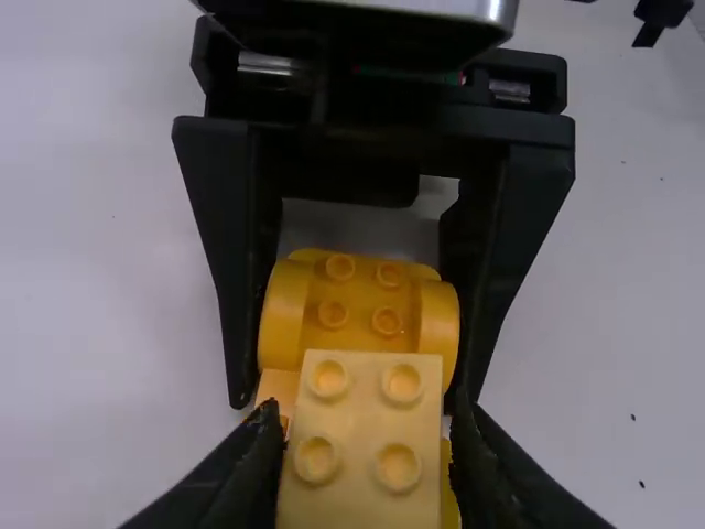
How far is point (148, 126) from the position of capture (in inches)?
7.30

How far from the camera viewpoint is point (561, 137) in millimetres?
110

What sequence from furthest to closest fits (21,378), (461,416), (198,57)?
(21,378) → (198,57) → (461,416)

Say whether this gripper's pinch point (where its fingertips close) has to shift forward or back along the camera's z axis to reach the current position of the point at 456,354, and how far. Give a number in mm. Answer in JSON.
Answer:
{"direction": "forward", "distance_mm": 23}

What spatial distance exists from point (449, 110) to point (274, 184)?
0.208 ft

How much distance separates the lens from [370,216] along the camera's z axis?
175 mm

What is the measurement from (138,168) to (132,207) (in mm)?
20

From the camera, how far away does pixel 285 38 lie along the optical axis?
0.288ft

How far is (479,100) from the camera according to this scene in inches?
4.30

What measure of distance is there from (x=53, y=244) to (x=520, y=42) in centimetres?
25.9

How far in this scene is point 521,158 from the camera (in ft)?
0.36

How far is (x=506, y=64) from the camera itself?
0.371 ft

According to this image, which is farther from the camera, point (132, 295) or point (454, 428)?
point (132, 295)

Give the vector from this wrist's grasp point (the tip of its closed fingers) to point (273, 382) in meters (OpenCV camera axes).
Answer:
(-0.024, -0.004, 0.019)

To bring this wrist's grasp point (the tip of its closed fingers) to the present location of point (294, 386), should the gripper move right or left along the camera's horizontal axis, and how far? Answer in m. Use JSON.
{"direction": "left", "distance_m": 0.018}

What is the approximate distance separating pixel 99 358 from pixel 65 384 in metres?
0.01

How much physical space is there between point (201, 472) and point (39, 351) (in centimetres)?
10.4

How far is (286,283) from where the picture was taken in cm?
11.9

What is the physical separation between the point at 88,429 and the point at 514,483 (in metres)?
0.12

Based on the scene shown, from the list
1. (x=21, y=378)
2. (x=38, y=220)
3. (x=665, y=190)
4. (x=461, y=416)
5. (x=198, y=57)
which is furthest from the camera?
(x=665, y=190)

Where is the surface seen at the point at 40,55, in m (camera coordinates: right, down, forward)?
(-0.150, -0.100, 0.199)

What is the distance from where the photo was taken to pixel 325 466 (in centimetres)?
8.6

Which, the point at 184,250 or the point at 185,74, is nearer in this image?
the point at 184,250

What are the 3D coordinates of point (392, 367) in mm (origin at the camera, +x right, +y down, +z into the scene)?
(7, 22, 94)

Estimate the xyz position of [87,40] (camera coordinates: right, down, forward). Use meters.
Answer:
(-0.134, -0.112, 0.209)

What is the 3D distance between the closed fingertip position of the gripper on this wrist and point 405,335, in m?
0.03

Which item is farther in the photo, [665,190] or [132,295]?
[665,190]
